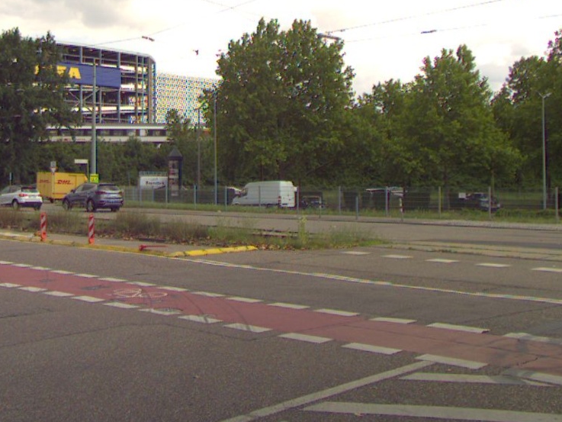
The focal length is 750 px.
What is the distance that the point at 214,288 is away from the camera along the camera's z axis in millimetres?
10600

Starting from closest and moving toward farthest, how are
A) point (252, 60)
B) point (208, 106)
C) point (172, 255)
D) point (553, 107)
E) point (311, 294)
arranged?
point (311, 294)
point (172, 255)
point (252, 60)
point (208, 106)
point (553, 107)

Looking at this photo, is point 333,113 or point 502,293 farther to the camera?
point 333,113

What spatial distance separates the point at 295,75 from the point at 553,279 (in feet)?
191

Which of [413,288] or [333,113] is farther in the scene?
[333,113]

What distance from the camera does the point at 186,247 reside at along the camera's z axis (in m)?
16.0

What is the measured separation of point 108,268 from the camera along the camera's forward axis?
13.0 meters

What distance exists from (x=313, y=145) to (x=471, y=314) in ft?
200

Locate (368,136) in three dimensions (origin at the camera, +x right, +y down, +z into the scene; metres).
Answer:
(7.21, -6.22, 67.72)

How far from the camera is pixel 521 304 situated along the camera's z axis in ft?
32.1

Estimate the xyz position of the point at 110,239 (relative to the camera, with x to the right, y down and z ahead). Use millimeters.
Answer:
(-4229, 694, 18432)

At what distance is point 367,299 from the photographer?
9.83 m

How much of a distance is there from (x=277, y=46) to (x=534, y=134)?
2560cm

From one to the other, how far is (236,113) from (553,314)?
55.8 metres

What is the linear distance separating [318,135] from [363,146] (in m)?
5.10

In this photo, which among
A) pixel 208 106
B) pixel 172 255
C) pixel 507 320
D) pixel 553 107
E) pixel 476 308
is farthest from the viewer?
pixel 553 107

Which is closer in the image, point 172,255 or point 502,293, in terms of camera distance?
point 502,293

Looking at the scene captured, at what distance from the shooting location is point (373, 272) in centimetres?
1293

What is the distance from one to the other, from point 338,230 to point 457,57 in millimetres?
51733

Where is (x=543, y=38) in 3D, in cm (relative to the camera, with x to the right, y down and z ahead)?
(2328, -1528, 7484)

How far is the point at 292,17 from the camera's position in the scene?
219 ft

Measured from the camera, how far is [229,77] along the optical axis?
63.1 m

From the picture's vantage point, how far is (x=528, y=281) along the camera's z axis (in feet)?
39.6
